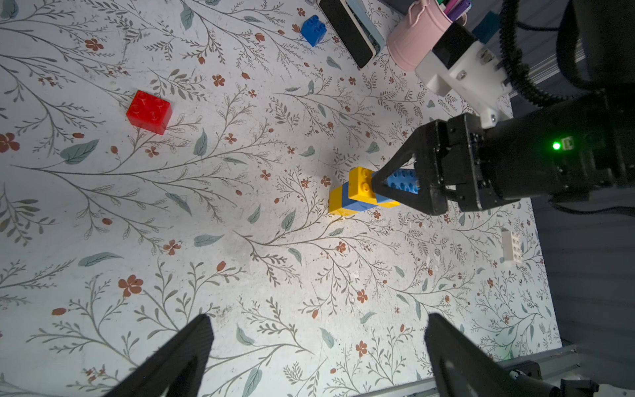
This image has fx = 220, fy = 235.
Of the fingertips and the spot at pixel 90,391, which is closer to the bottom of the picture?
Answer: The spot at pixel 90,391 is closer to the bottom edge than the fingertips.
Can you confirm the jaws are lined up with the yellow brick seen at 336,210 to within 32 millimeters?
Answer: no
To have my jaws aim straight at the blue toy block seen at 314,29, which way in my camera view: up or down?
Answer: Needs to go up.
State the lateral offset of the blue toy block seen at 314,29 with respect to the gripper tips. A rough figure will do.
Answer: 4 millimeters to the left.
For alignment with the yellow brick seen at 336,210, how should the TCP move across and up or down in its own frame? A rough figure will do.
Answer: It's 28 millimeters to the right and 70 millimeters down in the gripper's frame.
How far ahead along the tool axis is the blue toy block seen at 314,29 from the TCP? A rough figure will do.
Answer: 392 millimeters.
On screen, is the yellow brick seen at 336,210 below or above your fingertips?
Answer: The yellow brick seen at 336,210 appears above the fingertips in the picture.
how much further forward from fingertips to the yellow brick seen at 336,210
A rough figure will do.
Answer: Around 216 millimeters forward.
